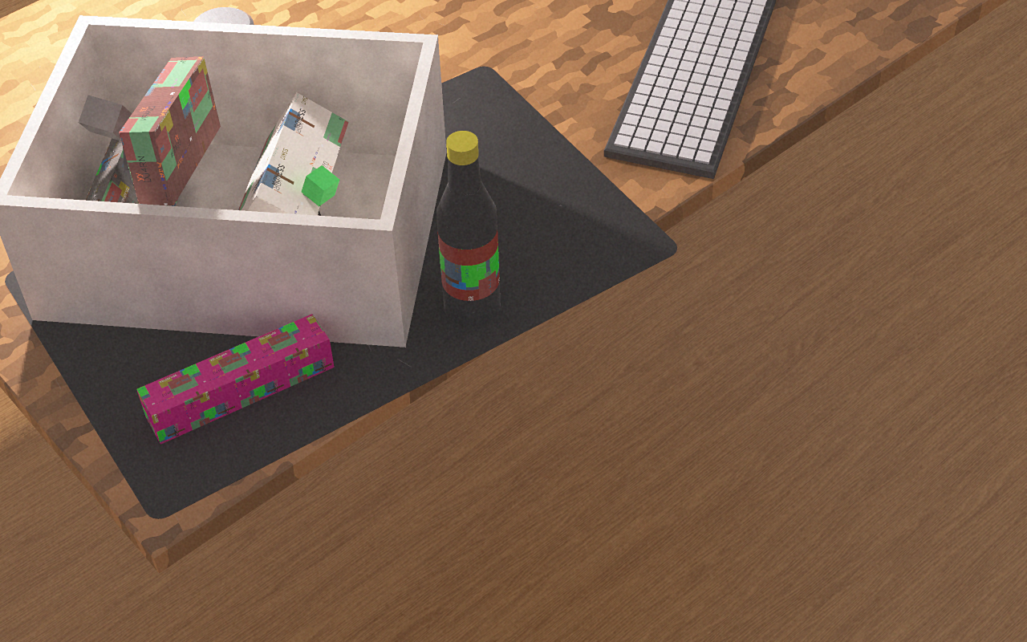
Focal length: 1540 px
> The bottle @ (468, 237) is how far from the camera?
approx. 1.51 m
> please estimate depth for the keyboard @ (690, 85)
approx. 1.83 m
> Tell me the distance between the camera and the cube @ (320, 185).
approx. 1.56 m
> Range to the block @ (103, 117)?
approx. 1.62 m
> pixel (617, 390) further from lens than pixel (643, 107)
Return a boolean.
true
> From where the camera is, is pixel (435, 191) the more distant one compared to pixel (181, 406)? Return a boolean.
true
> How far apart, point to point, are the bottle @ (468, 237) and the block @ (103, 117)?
approx. 0.42 m
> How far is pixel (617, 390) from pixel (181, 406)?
approx. 1.23 m
